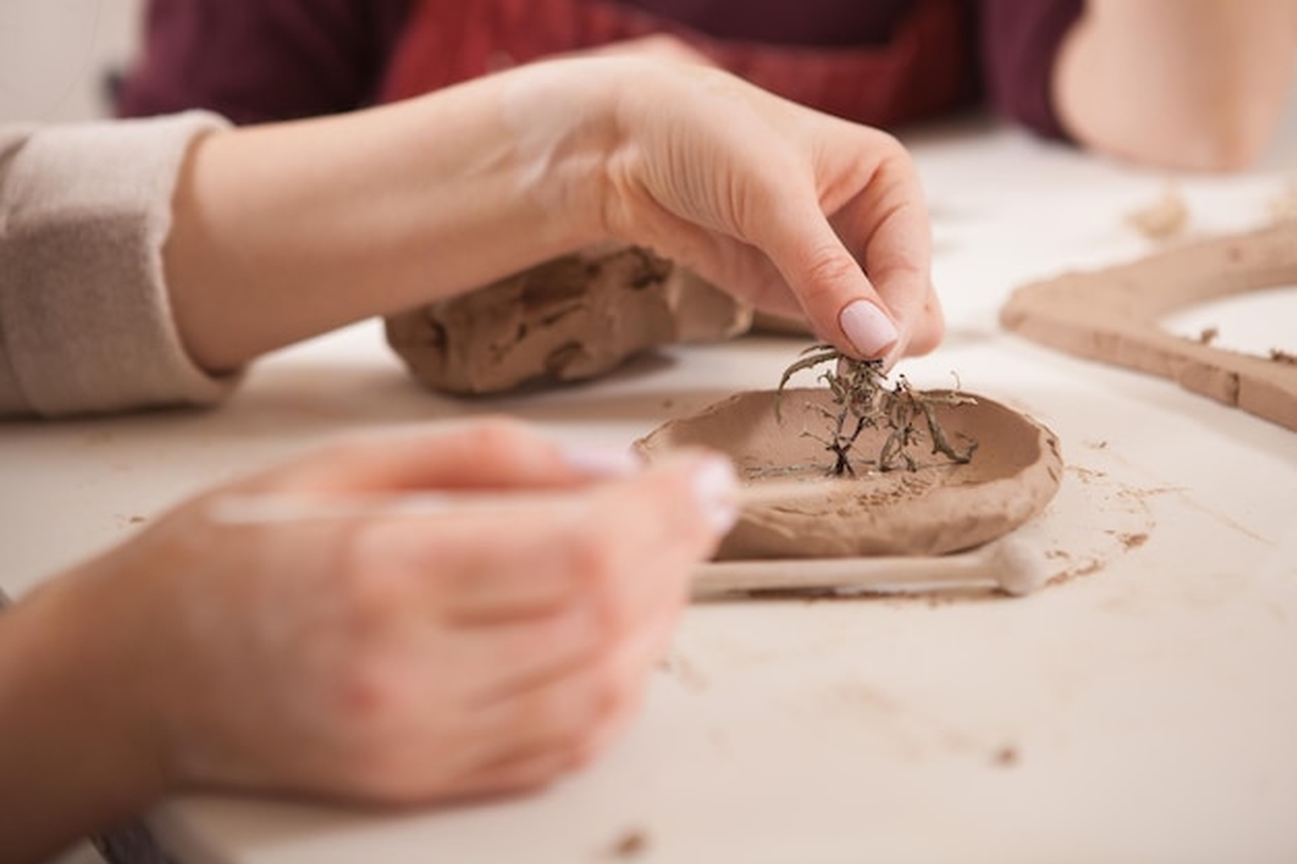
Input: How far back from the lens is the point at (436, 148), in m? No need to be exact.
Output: 0.64
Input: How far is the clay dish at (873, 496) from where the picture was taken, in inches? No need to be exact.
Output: 22
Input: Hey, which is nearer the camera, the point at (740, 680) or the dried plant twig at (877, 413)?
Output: point at (740, 680)
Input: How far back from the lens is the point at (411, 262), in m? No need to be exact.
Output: 0.64
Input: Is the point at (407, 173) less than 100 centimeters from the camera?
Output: Yes.
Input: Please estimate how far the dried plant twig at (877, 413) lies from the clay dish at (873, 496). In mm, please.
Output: 33
